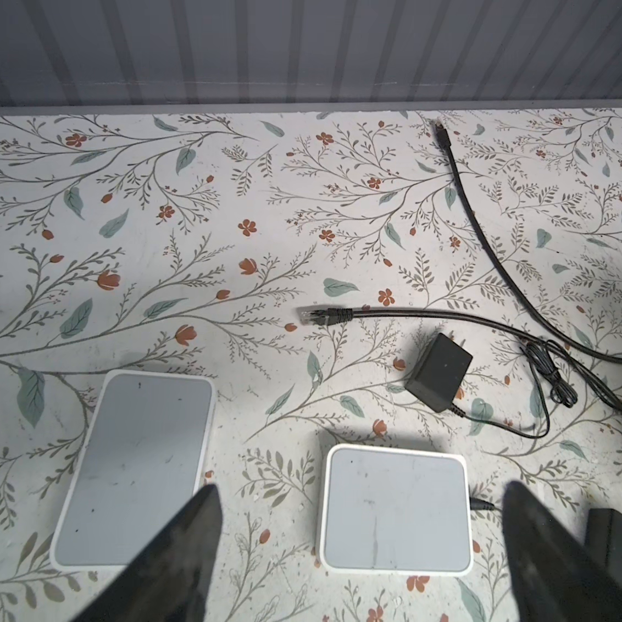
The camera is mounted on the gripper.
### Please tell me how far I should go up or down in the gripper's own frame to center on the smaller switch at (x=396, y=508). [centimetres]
It's 15 cm down.

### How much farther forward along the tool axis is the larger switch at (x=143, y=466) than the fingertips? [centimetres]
That'd be 10 cm.

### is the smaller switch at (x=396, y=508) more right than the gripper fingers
Yes.

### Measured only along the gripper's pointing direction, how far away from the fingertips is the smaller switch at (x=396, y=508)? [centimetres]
Still 10 cm.

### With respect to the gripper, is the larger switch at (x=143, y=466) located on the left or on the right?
Left, judging by the image.

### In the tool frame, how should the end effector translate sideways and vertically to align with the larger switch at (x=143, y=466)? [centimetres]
You'd move 13 cm left and 10 cm down.

